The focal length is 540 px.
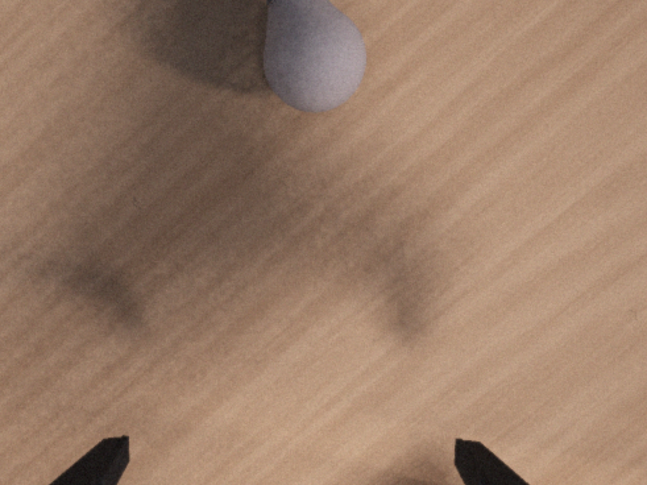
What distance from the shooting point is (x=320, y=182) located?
0.537 feet

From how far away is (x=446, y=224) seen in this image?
0.167 meters

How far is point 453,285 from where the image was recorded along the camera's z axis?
6.70 inches

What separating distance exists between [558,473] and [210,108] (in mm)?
159

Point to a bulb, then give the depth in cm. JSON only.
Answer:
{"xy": [305, 33], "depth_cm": 13.2}

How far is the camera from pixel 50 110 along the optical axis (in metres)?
0.156

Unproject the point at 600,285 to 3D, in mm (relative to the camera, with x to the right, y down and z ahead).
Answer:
(85, 13, 172)

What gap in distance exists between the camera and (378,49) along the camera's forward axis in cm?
15.9

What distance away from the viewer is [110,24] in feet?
0.506

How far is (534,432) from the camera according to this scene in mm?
178

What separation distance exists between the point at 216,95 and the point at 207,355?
0.263 feet

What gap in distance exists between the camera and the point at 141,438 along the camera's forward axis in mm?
172

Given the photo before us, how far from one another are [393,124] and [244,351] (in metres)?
0.084

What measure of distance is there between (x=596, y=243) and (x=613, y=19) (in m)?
0.066

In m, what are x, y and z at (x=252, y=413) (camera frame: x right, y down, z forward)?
(-0.023, 0.054, 0.172)
